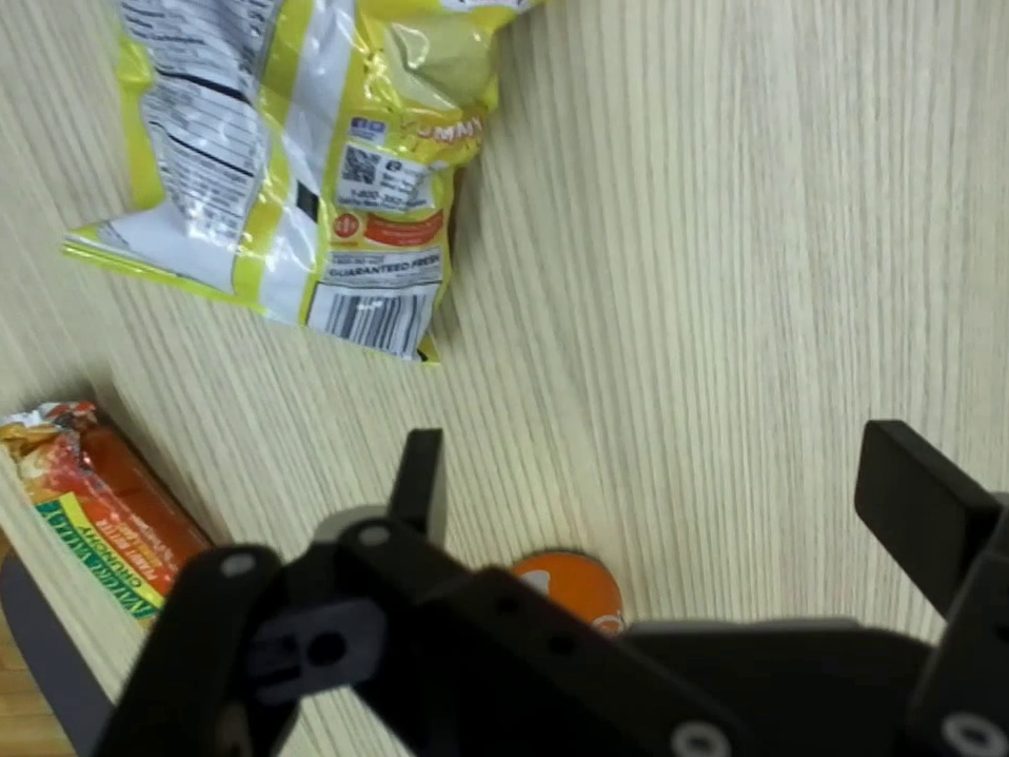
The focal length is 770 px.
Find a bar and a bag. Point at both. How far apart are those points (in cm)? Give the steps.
Bar: at (111, 509), depth ≈ 30.4 cm
Bag: at (308, 157), depth ≈ 21.4 cm
Difference across the image ≈ 15.3 cm
Depth difference = 30.4 - 21.4 = 9.0 cm
Total distance = √(difference across the image² + depth difference²) = √(15.3² + 9.0²) = 17.8 cm
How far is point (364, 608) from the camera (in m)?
0.106
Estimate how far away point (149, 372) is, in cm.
30.6
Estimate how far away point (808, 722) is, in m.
0.079
